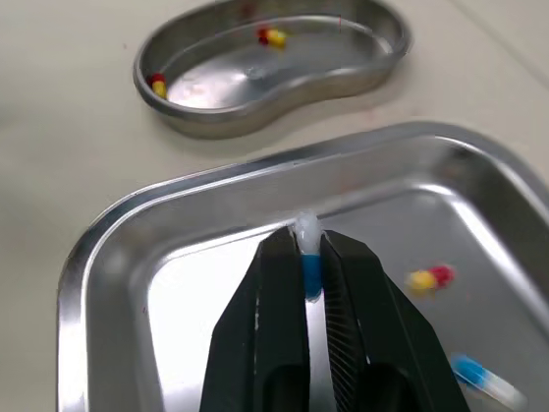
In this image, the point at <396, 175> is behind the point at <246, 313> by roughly 13.5 cm.
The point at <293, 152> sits 19.4 cm from the camera.
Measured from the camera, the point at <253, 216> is 19.2 cm away.
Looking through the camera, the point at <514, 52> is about 28.7 cm away.
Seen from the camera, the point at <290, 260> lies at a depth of 7.8 cm.
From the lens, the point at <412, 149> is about 19.9 cm away.
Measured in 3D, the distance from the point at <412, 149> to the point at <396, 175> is 1.6 cm.
